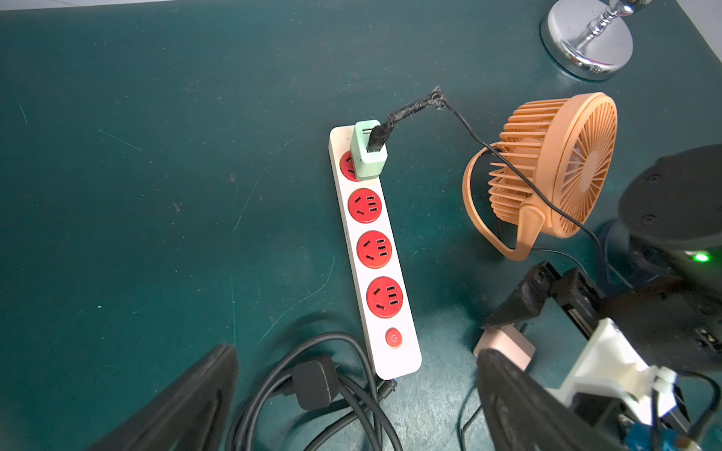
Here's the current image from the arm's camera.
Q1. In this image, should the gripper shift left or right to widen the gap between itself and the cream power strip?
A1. left

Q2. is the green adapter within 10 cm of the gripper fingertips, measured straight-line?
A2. nope

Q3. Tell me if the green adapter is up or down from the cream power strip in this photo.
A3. up

